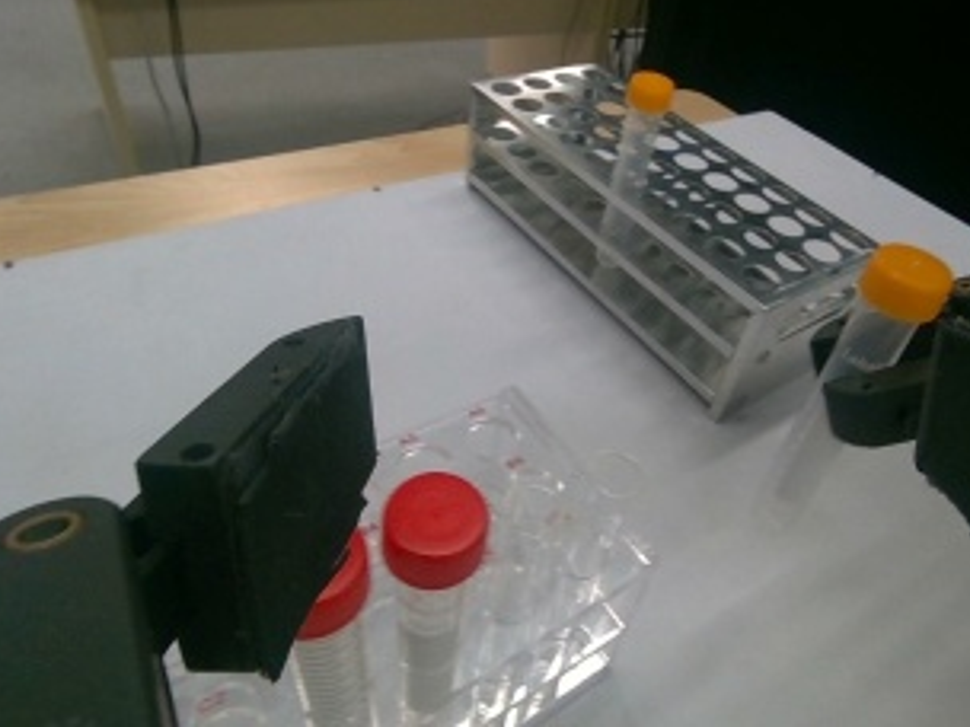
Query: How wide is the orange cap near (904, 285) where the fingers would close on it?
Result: 2.0 cm
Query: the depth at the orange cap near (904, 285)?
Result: 16.9 cm
